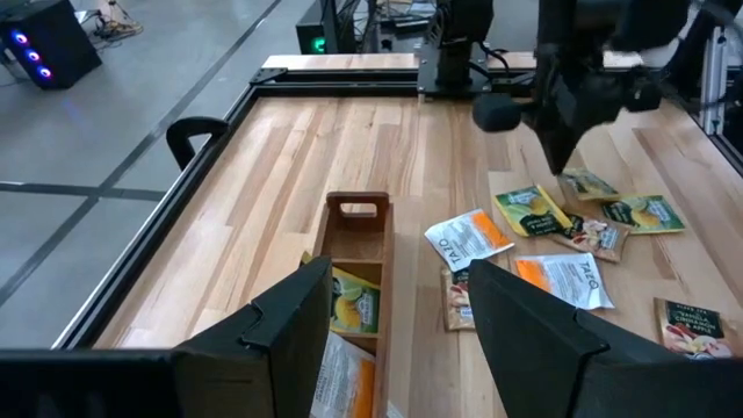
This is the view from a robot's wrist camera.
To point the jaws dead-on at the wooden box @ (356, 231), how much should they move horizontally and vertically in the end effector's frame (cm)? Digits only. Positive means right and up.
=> (-3.2, -12.0)
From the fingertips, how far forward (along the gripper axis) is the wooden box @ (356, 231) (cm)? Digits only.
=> 31.7
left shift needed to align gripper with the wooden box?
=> Yes.
